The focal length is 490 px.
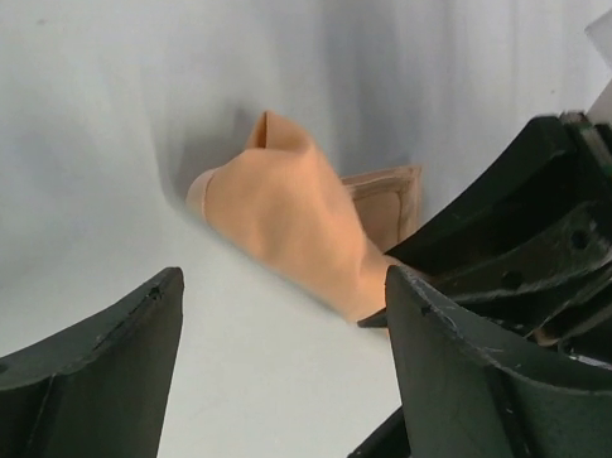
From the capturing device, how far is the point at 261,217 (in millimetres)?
186

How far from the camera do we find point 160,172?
18.0 centimetres

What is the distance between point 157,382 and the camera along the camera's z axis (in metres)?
0.119

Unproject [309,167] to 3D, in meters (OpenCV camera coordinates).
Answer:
(0.001, -0.023, 0.182)

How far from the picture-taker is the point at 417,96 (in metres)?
0.290

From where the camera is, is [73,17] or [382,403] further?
[382,403]

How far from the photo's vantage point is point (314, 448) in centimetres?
27.3

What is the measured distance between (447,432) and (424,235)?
5.90 inches

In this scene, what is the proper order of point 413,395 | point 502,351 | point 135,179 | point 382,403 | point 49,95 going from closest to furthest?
point 502,351 → point 413,395 → point 49,95 → point 135,179 → point 382,403

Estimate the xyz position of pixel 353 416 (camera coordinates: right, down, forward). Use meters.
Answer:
(0.028, 0.111, 0.294)

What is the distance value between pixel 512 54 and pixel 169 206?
30.3cm

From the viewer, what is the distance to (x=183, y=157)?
0.186 meters

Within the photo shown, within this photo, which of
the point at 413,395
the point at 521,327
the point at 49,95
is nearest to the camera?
the point at 413,395

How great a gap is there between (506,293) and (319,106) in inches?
4.68

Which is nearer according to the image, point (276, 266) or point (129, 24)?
point (129, 24)

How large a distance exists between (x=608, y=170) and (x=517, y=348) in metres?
0.137

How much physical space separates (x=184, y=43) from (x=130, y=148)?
0.044 meters

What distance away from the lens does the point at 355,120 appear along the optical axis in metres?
0.254

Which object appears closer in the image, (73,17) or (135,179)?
(73,17)

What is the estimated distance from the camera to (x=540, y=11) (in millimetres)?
396

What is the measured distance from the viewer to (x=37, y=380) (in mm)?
66

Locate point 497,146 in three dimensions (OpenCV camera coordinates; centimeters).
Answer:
(14.5, -6.2, 37.5)

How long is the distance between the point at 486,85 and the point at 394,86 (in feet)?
0.362
